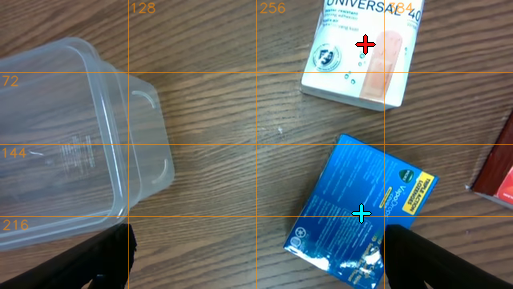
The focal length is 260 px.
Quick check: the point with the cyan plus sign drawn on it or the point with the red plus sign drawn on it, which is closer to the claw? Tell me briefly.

The answer is the point with the cyan plus sign drawn on it.

